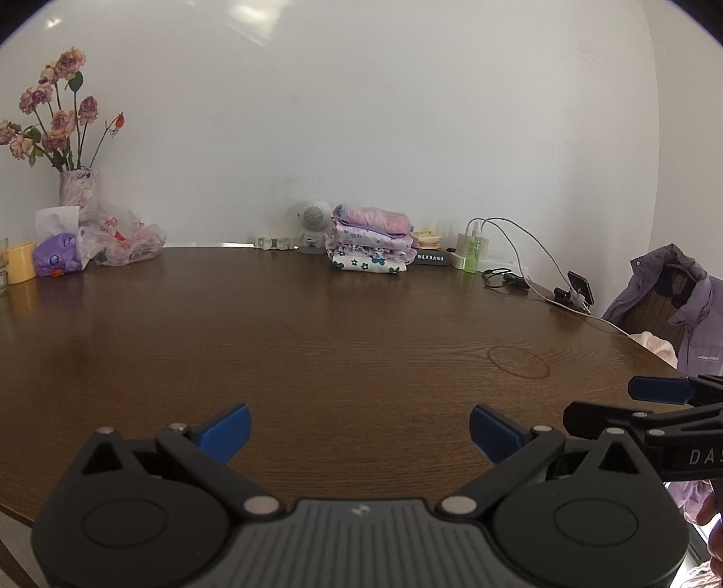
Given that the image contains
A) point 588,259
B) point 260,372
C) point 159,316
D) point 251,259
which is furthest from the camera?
point 588,259

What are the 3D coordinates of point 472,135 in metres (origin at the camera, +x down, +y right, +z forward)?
(-0.530, 0.308, 0.782)

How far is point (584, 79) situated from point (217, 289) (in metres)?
1.282

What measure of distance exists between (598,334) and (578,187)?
0.691 meters

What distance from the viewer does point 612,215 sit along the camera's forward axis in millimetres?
916

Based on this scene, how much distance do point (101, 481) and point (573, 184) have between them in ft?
3.975

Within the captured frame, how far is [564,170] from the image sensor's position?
84.2cm

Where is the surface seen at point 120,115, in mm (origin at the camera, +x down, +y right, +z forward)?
(-520, -592, 535)

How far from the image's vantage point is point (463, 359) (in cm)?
34.5

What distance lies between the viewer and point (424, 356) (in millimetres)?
344

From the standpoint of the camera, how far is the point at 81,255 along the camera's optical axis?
1.635 feet

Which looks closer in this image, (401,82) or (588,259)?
(401,82)

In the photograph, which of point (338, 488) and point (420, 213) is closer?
point (338, 488)

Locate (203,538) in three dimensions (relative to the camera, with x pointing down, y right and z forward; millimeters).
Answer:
(36, -27, 45)

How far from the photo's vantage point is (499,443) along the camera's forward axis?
10.7cm

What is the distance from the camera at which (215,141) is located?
2.324 feet

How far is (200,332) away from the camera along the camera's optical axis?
33.7 cm

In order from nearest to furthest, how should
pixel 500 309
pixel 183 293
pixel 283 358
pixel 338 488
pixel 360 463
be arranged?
pixel 338 488, pixel 360 463, pixel 283 358, pixel 183 293, pixel 500 309

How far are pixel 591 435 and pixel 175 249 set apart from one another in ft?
2.894

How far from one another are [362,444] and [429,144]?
82.2cm

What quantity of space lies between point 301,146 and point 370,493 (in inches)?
31.96

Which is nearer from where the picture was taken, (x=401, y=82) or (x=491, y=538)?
(x=491, y=538)

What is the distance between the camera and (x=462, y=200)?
2.801 feet
